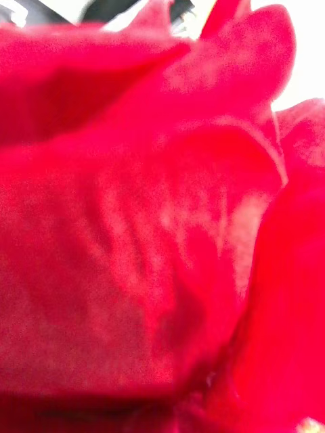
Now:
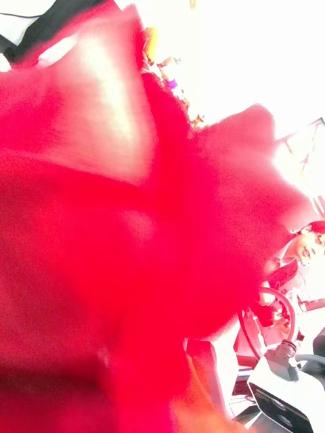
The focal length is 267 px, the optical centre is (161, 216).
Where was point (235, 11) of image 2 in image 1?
out of view
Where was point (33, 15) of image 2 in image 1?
out of view
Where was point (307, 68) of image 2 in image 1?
out of view
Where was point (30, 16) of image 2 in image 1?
out of view
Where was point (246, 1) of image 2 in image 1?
out of view
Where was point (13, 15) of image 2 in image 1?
out of view
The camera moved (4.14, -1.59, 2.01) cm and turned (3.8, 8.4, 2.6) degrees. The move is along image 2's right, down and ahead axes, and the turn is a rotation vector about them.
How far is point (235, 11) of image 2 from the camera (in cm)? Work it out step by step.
In image 1: out of view, so can't triangulate
Estimated depth ≈ 203.9 cm
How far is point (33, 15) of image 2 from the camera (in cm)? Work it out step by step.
In image 1: out of view, so can't triangulate
Estimated depth ≈ 159.7 cm
